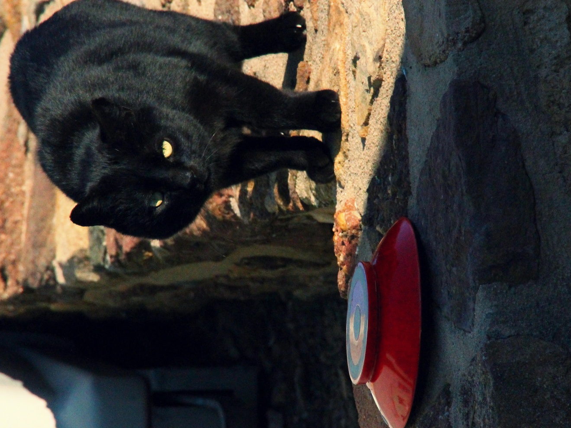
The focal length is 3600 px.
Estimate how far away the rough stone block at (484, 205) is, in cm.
284.0
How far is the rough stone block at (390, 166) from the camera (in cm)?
299.2
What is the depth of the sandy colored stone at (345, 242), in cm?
310.6
